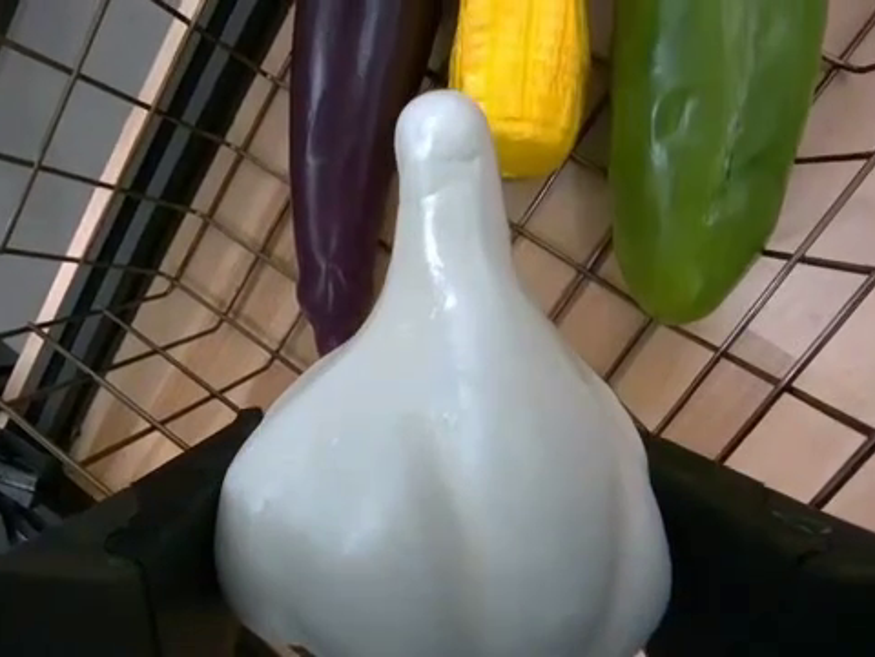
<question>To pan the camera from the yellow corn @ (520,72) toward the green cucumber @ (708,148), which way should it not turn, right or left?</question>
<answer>left</answer>
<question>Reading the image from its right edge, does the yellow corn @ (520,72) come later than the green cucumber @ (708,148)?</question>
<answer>yes</answer>
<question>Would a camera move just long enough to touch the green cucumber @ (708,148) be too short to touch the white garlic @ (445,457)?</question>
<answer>no</answer>
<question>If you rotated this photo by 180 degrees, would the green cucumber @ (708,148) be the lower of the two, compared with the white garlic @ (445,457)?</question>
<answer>yes</answer>
